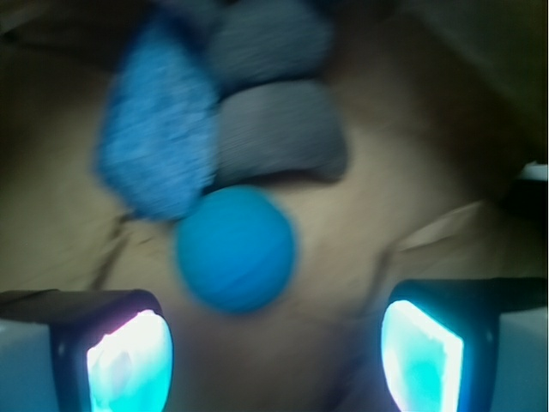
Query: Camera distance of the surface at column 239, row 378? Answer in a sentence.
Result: The estimated depth of the surface at column 239, row 378 from the camera is 10.7 centimeters.
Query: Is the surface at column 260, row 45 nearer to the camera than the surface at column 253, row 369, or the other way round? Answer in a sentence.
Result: When the surface at column 253, row 369 and the surface at column 260, row 45 are compared by distance to the camera, the closer is the surface at column 260, row 45.
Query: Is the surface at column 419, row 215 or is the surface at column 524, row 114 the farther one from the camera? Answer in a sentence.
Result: Checking the surface at column 419, row 215 against the surface at column 524, row 114, the farther from the camera turns out to be the surface at column 419, row 215.
